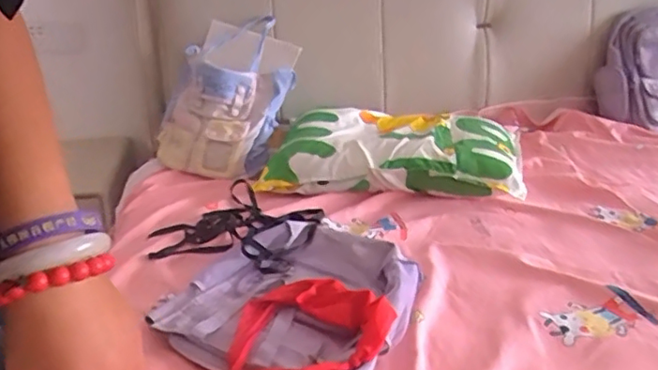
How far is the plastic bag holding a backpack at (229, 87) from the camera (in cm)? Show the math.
Edge pixels: (263, 16), (210, 177)
Actual size ~ 39.3 cm
Size in the image = sqrt((263 - 210)**2 + (177 - 16)**2) = 169 px
Focal length ~ 600 px
Depth = focal length * actual size / size in the image = 600 * 39.3 / 169 = 139.5 cm
